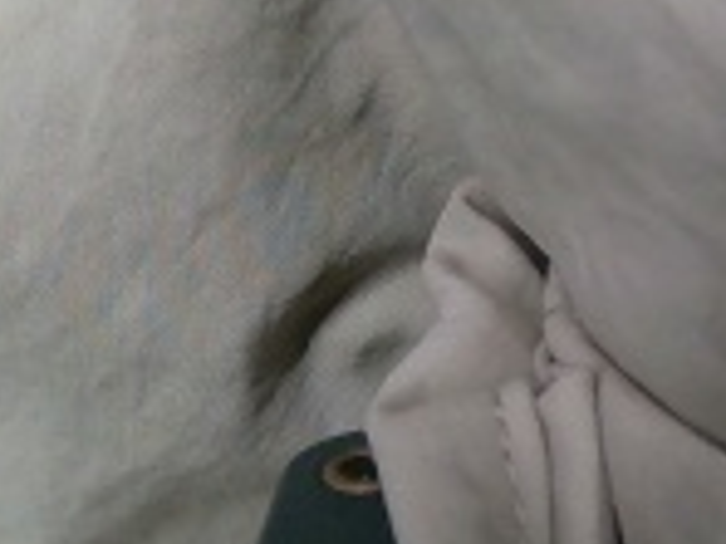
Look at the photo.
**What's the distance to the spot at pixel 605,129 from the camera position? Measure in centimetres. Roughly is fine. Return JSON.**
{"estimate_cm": 7}

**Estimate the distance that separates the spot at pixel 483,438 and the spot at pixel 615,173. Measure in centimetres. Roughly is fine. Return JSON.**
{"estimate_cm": 2}

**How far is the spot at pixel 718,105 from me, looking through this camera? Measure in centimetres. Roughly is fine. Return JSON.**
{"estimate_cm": 6}

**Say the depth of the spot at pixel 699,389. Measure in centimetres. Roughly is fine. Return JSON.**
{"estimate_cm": 6}

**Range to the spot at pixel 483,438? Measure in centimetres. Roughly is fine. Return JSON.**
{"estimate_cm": 7}

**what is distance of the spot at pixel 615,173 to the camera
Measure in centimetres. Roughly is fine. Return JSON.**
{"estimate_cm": 7}

